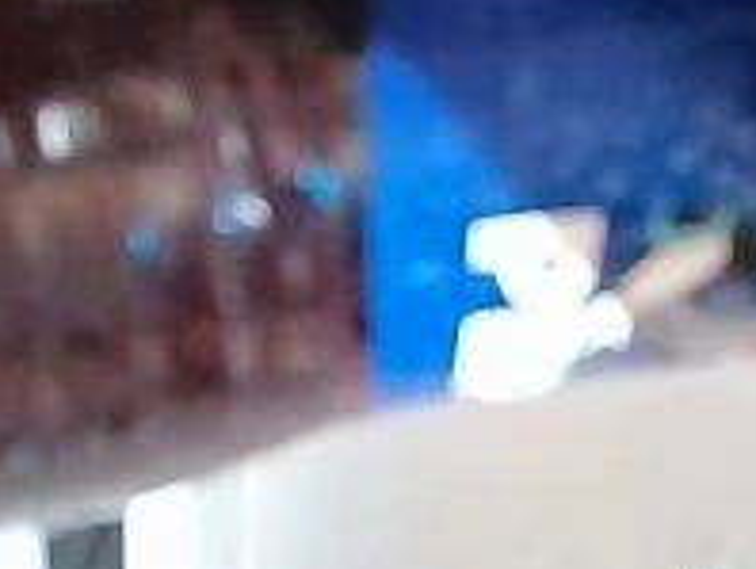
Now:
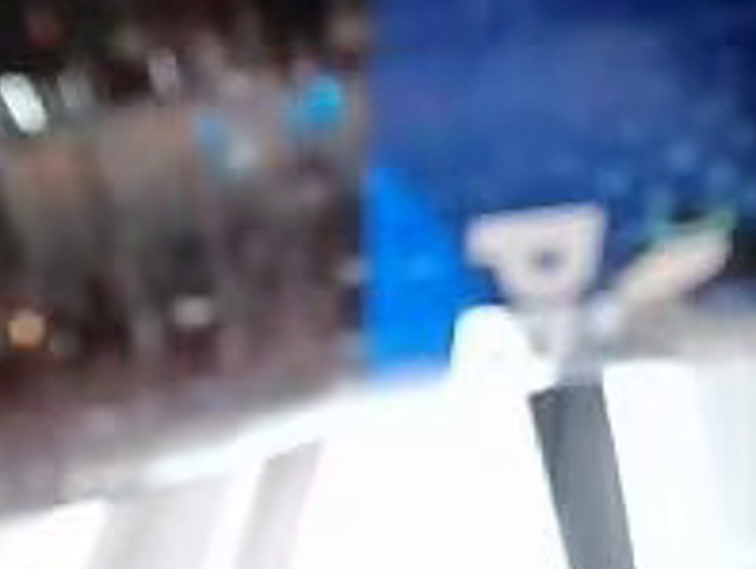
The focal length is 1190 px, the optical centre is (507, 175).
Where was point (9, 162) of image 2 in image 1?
moved
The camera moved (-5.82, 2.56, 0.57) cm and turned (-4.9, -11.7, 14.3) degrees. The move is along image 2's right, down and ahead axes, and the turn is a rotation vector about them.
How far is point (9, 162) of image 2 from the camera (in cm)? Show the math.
Match in image 1: it moved, so can't triangulate
Depth by eye ≈ 7.0 cm
